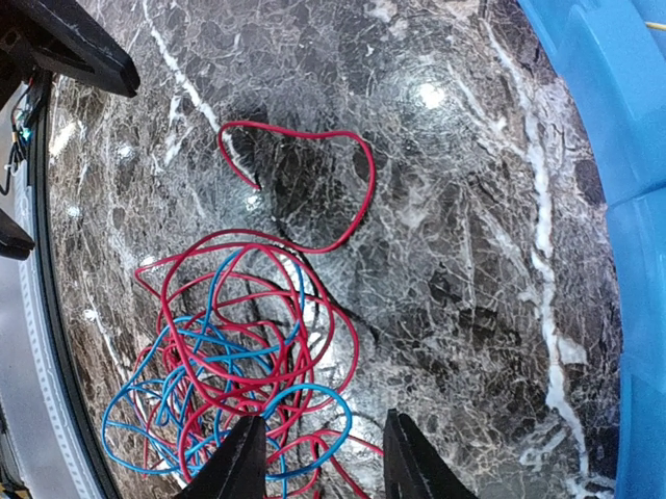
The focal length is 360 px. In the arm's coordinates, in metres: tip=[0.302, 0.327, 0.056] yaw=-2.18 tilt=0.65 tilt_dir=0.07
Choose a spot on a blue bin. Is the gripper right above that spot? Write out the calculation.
Blue bin: at (597, 42)
Spot straight below the gripper: (371, 387)
Gap right in the picture ≈ 0.072 m
Gap up in the picture ≈ 0.091 m
Picture right, in the arm's axes = (cos(yaw), sin(yaw)) = (cos(-2.18), sin(-2.18)) = (-0.572, -0.820)
Picture up, in the arm's axes = (-sin(yaw), cos(yaw)) = (0.820, -0.572)
Move = gap right × picture right + gap up × picture up = 0.072 × (-0.572, -0.820) + 0.091 × (0.820, -0.572) = (0.033, -0.111) m
Goal = tip + move = (0.302, 0.327) + (0.033, -0.111) = (0.335, 0.216) m
Length of the move = √(0.033² + (-0.111)²) = 0.116 m
Lined up (within 0.02 m)? 0.116 ≥ 0.02, so no
